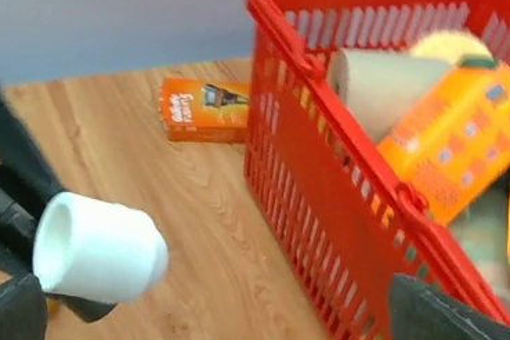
**Question:** Pulling the red basket at 333,212 toward the side edge of the photo it's closest to: left or right?
**Answer:** right

**Question:** In standard pixel coordinates, does the elbow have a smaller x-coordinate than the dark tube?
**Answer:** no

**Question:** Would the elbow survive a crop that discards the left half of the image?
**Answer:** no

**Question:** Would you need to add to the dark tube's x-coordinate to reach the centre's x?
**Answer:** yes

